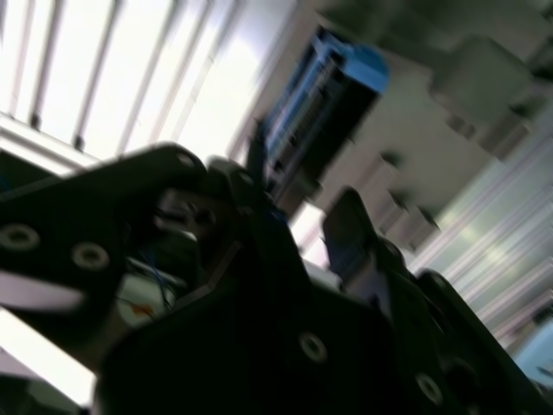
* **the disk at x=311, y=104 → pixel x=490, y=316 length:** 401 millimeters.
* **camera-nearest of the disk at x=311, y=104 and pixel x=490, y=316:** The disk at x=311, y=104.
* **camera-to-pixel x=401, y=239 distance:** 326 millimeters.
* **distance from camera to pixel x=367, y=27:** 250 millimeters.
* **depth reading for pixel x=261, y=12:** 252 millimeters.
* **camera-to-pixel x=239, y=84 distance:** 280 millimeters.
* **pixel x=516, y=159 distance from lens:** 302 millimeters.
